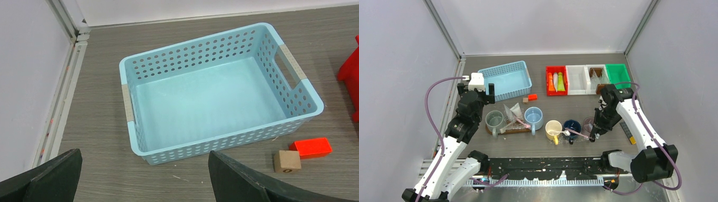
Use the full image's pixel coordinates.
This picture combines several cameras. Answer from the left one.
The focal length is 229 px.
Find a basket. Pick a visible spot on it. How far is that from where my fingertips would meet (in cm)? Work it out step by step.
Where the fingertips would meet: pixel (142, 155), depth ≈ 14.9 cm
Basket: pixel (220, 101), depth ≈ 45.8 cm
Ahead = object depth - fingertip depth = 45.8 - 14.9 = 30.9 cm
Right of the fingertips ≈ 14.8 cm
Down from the fingertips ≈ -7.1 cm
Distance = sqrt(ahead^2 + right^2 + down^2) = sqrt(30.9^2 + 14.8^2 + (-7.1)^2) = 35.0 cm
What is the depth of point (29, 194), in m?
0.085
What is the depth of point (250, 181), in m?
0.091
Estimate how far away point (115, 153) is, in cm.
44.8
